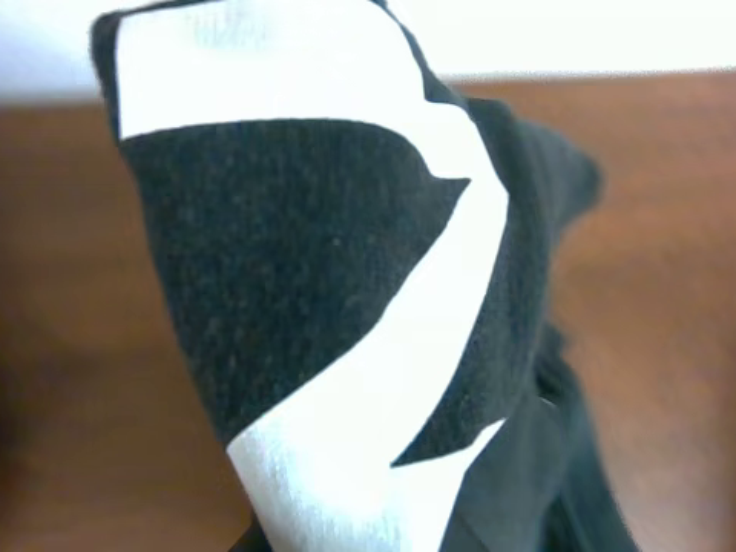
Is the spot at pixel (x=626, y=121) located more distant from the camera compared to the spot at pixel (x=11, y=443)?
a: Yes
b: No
a
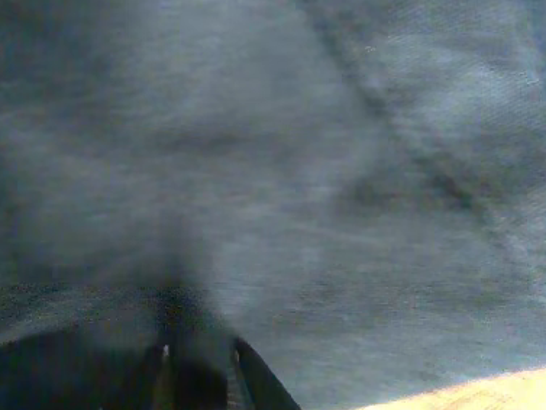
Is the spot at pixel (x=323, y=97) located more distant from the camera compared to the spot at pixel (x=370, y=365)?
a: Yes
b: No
b
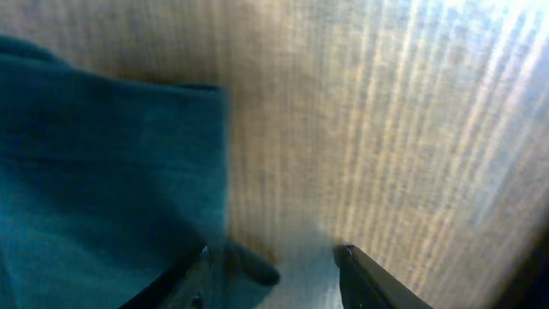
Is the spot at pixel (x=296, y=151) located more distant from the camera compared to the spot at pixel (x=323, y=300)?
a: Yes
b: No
b
